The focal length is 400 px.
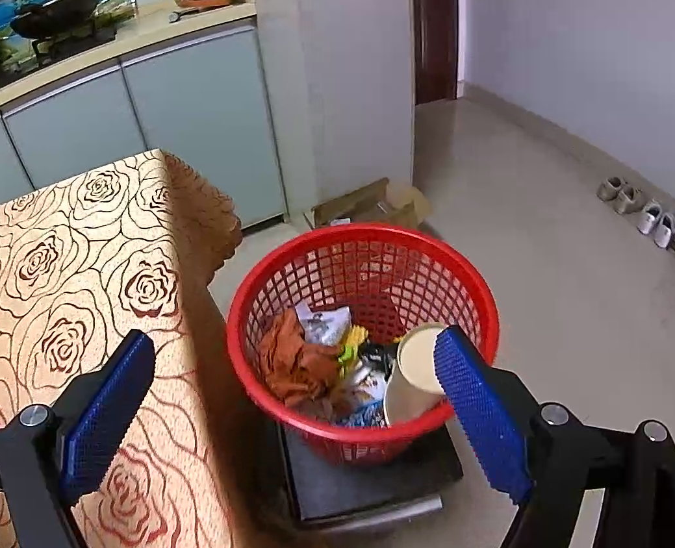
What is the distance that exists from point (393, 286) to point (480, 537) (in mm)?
683

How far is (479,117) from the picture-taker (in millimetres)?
1960

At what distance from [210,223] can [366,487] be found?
18.58 inches

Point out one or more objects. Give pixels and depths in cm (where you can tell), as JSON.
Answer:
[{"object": "red mesh basket", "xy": [363, 250]}, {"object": "dark stool", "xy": [363, 484], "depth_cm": 37.5}, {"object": "paper cup", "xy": [412, 378], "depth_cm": 25.4}, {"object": "orange crumpled wrapper", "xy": [299, 361], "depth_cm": 25.8}]

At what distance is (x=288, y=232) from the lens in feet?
4.583

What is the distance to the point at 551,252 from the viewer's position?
1244 millimetres

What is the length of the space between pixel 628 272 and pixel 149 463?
1.480 metres

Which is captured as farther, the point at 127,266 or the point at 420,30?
the point at 420,30

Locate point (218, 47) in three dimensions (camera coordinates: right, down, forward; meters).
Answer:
(-0.308, -0.601, 0.906)

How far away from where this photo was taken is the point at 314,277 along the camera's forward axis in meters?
0.385

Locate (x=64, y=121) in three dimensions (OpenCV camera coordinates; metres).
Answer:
(-0.709, -0.385, 0.810)

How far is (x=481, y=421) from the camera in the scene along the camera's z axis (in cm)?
8.8

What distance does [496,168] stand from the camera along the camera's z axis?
1613 mm

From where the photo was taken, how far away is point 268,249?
4.412 ft

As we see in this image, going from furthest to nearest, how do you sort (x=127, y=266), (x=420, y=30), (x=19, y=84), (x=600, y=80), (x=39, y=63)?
1. (x=420, y=30)
2. (x=600, y=80)
3. (x=39, y=63)
4. (x=19, y=84)
5. (x=127, y=266)

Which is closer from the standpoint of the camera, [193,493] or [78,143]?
[193,493]

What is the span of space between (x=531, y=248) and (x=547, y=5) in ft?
3.879

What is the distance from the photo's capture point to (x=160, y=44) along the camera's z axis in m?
0.828
